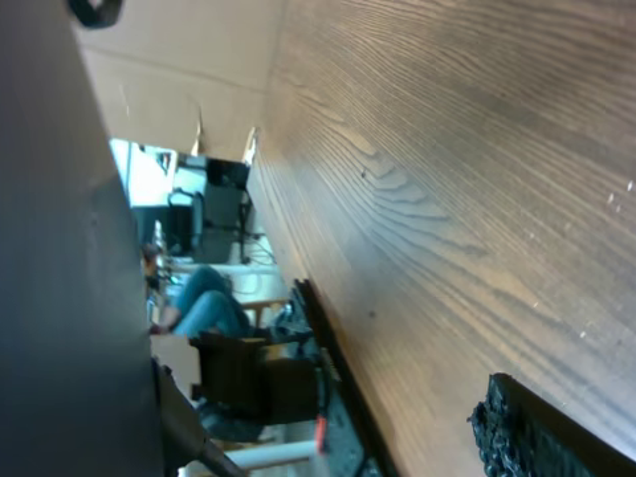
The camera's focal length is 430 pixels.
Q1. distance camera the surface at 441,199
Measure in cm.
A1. It's about 33.1 cm away.

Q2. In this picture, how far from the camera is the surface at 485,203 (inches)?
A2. Roughly 11.4 in.

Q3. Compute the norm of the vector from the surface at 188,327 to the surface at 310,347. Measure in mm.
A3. My estimate is 1460 mm.

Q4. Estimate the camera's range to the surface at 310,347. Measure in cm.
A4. 47.3 cm.

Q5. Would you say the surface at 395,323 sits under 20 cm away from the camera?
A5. no

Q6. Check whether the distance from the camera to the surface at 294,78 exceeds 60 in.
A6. no

